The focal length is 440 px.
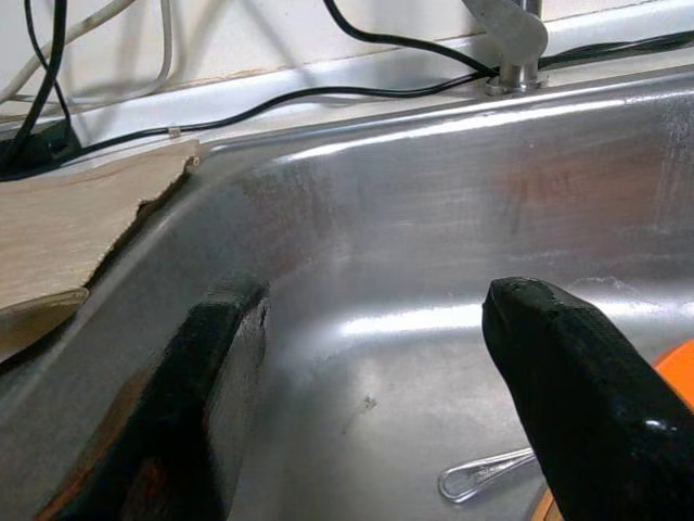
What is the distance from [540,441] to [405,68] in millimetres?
371

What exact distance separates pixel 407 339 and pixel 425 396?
5.0 cm

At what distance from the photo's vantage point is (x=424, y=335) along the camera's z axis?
358 mm

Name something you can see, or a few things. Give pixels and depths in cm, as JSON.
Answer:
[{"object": "thin metal utensil handle", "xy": [489, 472], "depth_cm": 28.0}]

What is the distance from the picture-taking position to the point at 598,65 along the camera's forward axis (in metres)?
0.364

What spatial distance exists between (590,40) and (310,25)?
24.5cm

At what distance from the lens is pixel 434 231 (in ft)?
1.138

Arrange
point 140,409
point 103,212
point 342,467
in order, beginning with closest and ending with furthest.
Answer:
point 140,409 → point 103,212 → point 342,467

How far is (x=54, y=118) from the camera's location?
1.364 ft

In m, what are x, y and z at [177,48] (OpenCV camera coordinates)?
(-0.154, -0.191, 0.406)

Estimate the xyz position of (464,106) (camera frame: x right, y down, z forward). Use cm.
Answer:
(9.1, -10.8, 32.0)

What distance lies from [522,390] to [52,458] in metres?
0.168

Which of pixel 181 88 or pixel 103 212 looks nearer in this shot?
pixel 103 212

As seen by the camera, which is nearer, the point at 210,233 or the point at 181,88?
the point at 210,233

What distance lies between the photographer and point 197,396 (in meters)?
0.061

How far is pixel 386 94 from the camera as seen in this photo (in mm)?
384

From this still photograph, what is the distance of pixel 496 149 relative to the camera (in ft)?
1.036

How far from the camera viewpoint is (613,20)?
0.368m
